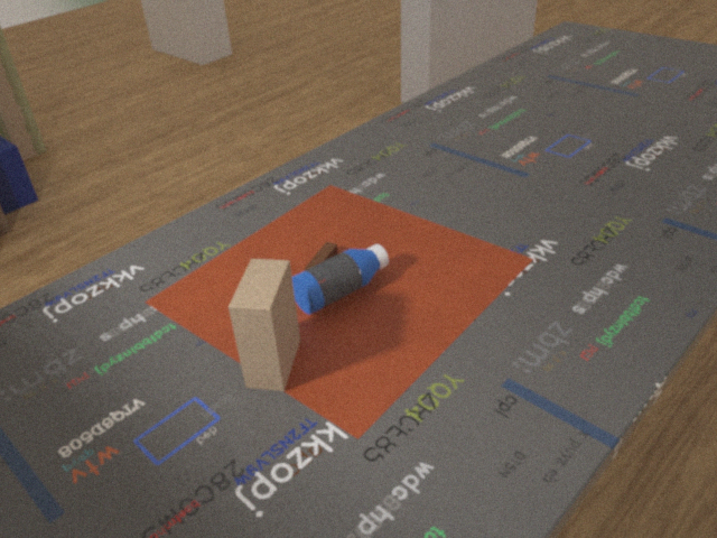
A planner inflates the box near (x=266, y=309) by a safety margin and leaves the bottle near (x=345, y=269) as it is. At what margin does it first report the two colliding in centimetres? 3.4
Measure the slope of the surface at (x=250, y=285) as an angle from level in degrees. 0
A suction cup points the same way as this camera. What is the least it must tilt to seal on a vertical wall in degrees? 37
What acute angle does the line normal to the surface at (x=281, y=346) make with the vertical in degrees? 89
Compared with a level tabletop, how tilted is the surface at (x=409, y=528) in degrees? 0
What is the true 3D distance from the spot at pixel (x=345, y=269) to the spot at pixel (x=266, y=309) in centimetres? 17.4
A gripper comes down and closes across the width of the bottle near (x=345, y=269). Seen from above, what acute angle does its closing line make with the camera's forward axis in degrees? 38
